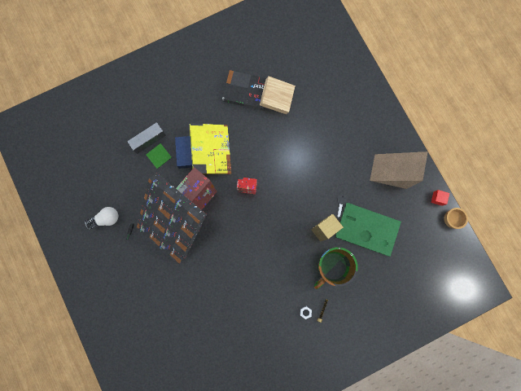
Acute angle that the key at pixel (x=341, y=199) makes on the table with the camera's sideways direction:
85°
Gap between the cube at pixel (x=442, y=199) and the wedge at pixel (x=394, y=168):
7cm
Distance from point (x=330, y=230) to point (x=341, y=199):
16cm
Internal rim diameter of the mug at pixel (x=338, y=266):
8cm
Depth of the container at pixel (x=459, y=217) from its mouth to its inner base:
2cm
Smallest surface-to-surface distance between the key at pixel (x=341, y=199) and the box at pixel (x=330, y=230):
3cm
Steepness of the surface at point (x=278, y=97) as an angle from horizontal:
18°
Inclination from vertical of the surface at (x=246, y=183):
89°
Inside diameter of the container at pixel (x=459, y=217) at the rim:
4cm
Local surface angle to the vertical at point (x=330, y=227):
90°
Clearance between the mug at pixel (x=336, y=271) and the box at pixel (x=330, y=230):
2cm
